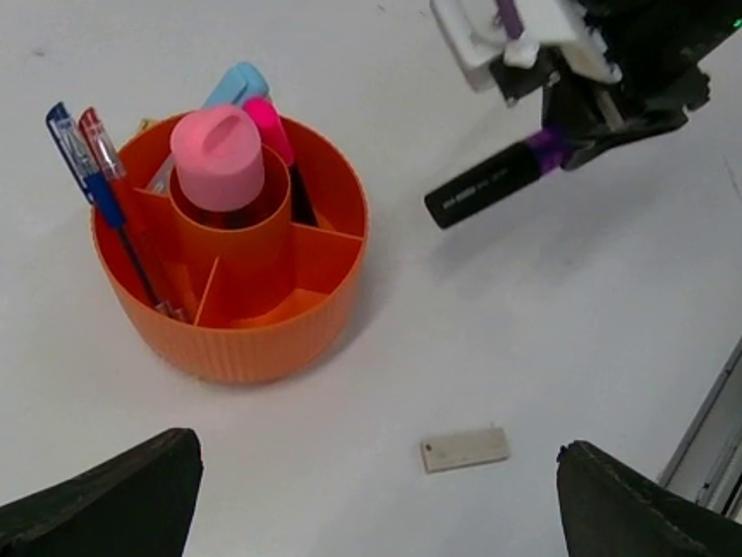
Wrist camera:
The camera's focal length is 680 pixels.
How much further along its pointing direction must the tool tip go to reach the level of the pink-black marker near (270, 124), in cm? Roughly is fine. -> I'd say 24 cm.
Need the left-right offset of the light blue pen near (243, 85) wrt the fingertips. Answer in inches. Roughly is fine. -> It's 3 in left.
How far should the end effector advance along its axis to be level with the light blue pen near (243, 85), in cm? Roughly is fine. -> 26 cm or so.
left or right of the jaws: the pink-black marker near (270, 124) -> Should be left.
